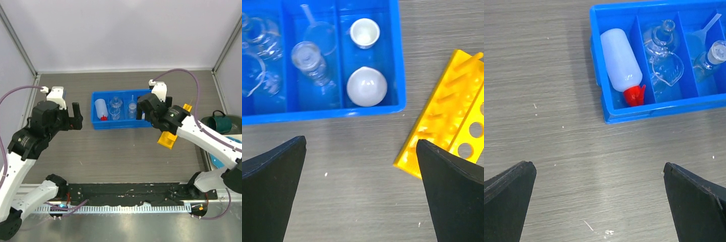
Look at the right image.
How far to go forward till I'm level with the red-capped squeeze bottle @ (620, 63) (centimeters)?
Answer: 27.9 centimetres.
How far the fingers are from the funnel @ (705, 32) (centimeters)?
Answer: 41.7 centimetres.
sideways move needed to align with the red-capped squeeze bottle @ (620, 63) (centimeters)?
Answer: 3.5 centimetres to the right.
